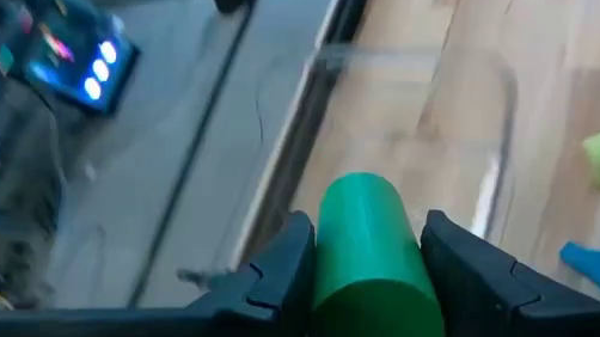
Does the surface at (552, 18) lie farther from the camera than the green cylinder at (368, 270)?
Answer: yes
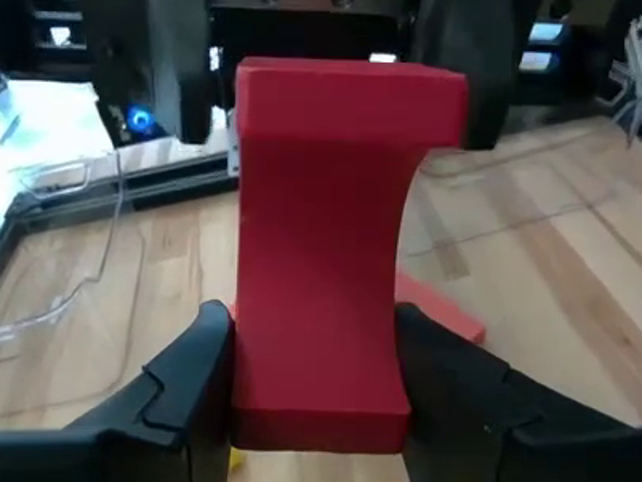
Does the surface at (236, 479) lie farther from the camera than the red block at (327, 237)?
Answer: yes
